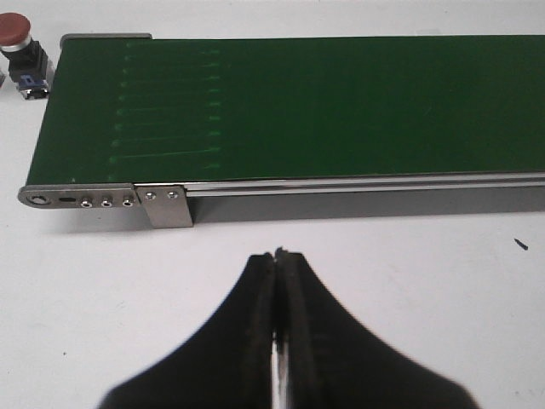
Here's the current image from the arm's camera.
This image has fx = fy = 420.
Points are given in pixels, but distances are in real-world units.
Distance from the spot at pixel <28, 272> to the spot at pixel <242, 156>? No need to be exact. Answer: about 20 centimetres
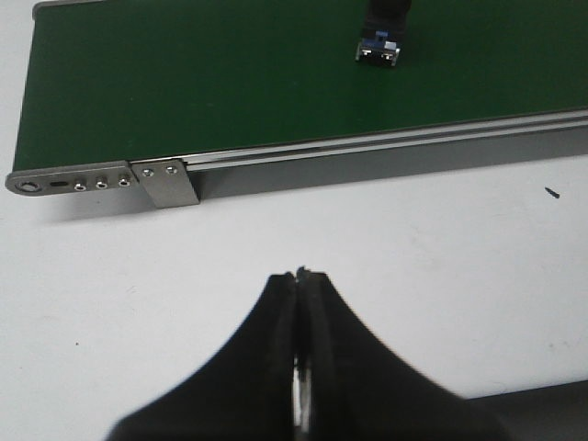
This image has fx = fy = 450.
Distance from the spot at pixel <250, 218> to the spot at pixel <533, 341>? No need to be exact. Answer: about 23 centimetres
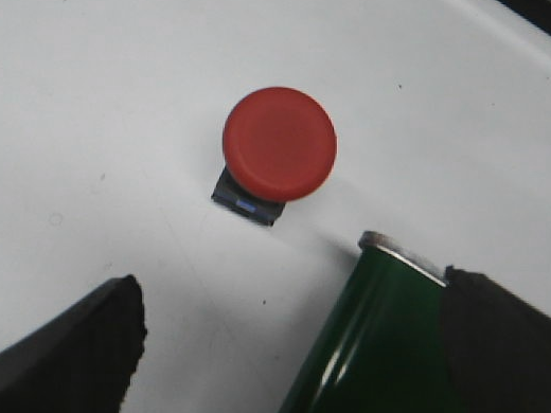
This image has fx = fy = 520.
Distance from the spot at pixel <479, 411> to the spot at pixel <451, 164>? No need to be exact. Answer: about 18 centimetres
